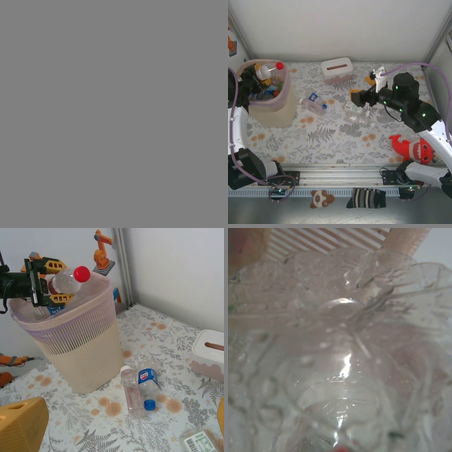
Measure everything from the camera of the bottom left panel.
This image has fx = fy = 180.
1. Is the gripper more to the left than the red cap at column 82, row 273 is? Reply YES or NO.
NO.
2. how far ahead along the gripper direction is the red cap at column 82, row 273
Approximately 32.8 centimetres.
